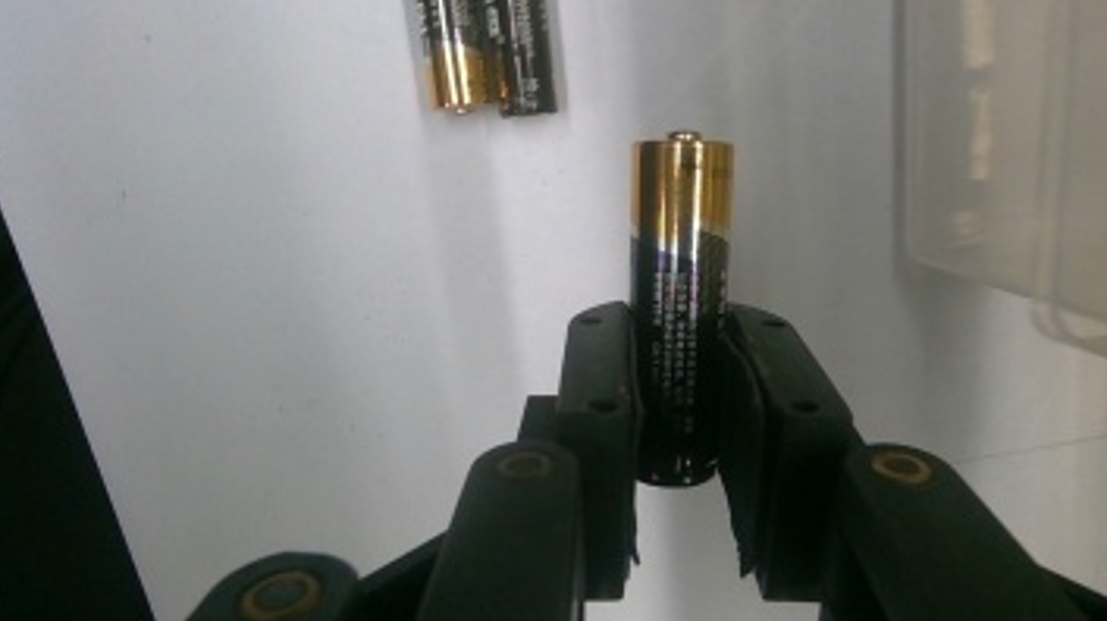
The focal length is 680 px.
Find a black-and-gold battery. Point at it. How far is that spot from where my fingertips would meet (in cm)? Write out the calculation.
Where the fingertips would meet: at (673, 384), depth ≈ 11.2 cm
Black-and-gold battery: at (512, 58), depth ≈ 15.5 cm
Forward = object depth - fingertip depth = 15.5 - 11.2 = 4.3 cm
Right of the fingertips ≈ -3.3 cm
Down from the fingertips ≈ -7.2 cm
Distance = √(forward² + right² + down²) = √(4.3² + (-3.3)² + (-7.2)²) = 9.0 cm
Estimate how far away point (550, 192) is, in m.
0.177
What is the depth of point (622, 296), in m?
0.186
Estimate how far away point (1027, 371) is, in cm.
20.3
